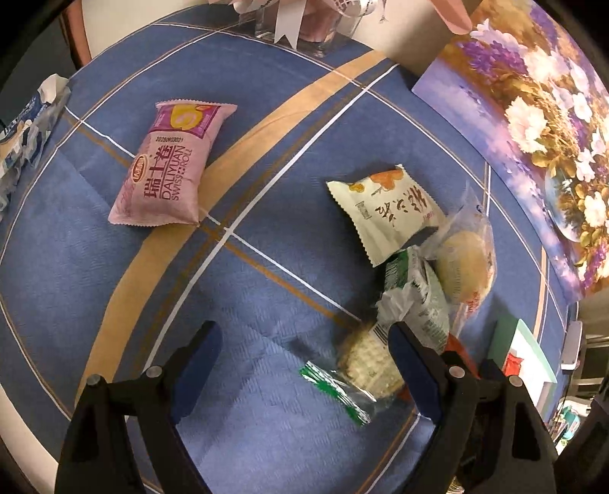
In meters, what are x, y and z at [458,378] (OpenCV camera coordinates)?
(0.056, 0.043, 0.063)

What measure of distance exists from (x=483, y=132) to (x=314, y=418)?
0.374 meters

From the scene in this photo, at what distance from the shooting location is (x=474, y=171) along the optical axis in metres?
0.220

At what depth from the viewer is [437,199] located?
189 millimetres

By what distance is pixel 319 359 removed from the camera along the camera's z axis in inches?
5.38

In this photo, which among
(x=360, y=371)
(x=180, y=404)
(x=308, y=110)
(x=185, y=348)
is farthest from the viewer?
(x=308, y=110)

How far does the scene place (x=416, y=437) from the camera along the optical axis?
0.449 feet

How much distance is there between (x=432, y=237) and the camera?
0.491ft

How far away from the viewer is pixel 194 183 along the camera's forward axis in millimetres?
120

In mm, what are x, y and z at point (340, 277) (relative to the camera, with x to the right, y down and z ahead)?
(24, 12, 151)

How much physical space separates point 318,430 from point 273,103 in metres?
0.258

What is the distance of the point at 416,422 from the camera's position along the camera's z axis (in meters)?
0.140

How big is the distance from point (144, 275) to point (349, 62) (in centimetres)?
32.2

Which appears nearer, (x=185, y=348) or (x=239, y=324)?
(x=185, y=348)

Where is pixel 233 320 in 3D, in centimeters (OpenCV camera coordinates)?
(-4.1, 3.6, 13.0)

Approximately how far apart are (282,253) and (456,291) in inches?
5.00

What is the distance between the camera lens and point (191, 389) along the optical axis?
0.230ft

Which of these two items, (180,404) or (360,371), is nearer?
(180,404)

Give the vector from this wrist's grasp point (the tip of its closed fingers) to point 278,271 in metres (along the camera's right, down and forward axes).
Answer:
(-0.015, -0.028, 0.012)

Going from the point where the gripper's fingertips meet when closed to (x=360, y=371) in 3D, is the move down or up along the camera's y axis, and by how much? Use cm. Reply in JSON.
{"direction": "down", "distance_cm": 3.0}

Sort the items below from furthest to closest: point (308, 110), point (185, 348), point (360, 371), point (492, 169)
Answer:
point (492, 169) > point (308, 110) > point (360, 371) > point (185, 348)

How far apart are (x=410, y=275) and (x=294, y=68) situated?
23.8cm

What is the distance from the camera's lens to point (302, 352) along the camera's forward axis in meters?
0.135

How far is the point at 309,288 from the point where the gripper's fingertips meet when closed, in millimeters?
23

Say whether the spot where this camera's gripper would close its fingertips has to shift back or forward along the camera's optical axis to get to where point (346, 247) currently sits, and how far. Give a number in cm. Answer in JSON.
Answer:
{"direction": "forward", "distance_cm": 2.6}

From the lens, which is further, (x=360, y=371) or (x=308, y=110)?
(x=308, y=110)

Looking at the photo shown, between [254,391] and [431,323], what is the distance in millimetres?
110
